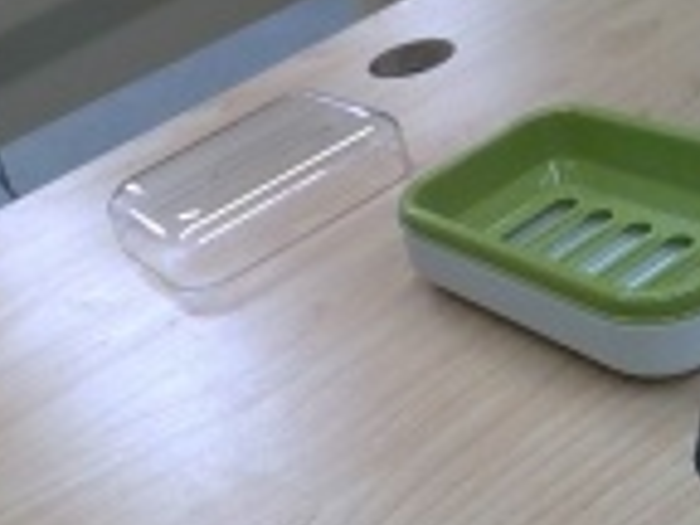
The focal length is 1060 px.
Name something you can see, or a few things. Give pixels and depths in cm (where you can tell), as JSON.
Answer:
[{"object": "green soap dish", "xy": [619, 221], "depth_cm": 39.5}, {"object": "clear lid", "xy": [260, 187]}]

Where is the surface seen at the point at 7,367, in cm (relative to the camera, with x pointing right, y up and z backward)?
(-14.9, -4.6, -44.3)

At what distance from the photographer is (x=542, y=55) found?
585 millimetres

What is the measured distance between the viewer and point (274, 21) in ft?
5.296

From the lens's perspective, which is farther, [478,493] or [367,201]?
[367,201]

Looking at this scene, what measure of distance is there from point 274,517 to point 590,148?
187mm

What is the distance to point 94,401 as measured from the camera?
406 mm

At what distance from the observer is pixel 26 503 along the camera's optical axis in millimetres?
362

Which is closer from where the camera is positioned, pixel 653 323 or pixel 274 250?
pixel 653 323

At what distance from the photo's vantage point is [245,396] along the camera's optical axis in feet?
1.262

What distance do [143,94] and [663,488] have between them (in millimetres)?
1356

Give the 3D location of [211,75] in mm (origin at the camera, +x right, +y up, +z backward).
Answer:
(-215, 285, -1603)

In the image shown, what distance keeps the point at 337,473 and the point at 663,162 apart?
0.162 meters

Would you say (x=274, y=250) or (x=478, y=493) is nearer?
(x=478, y=493)

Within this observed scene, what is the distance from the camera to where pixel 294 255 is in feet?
1.508

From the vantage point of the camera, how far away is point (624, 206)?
40.2cm

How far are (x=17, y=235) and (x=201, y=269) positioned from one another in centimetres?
14.2

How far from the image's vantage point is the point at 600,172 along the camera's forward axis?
1.360 feet
